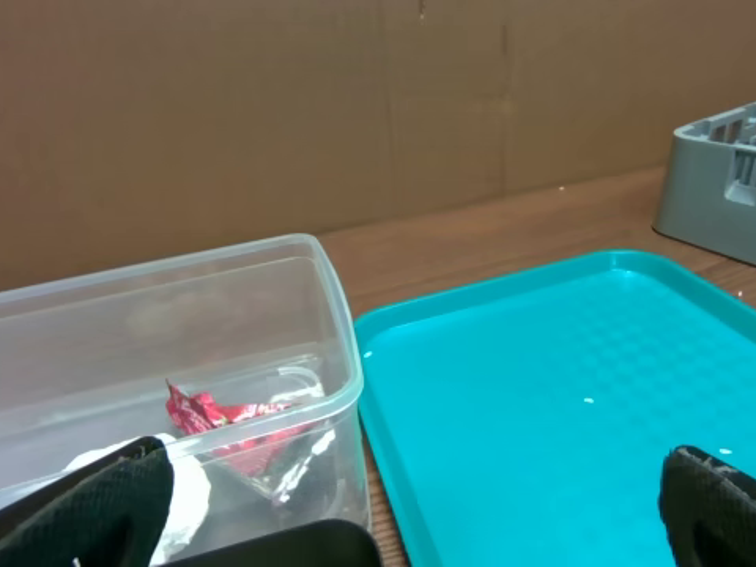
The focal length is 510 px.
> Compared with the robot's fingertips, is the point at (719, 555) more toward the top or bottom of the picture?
The point at (719, 555) is nearer the bottom of the picture than the robot's fingertips.
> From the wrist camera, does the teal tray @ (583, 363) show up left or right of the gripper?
Right, no doubt.
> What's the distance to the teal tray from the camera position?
371 mm, roughly.
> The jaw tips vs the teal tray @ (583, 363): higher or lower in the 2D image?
The jaw tips are lower in the 2D image.
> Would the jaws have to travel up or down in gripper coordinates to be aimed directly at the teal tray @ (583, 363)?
Go down.
